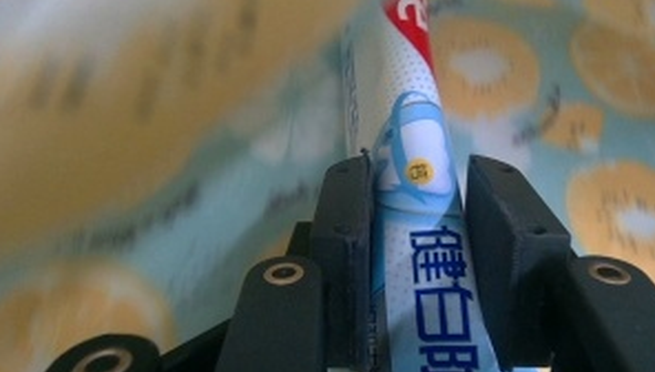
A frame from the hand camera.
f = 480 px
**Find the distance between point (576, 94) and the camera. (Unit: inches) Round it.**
6

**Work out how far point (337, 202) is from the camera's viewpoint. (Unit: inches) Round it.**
3

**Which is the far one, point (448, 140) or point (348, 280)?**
point (448, 140)

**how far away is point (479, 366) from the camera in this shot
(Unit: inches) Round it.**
3

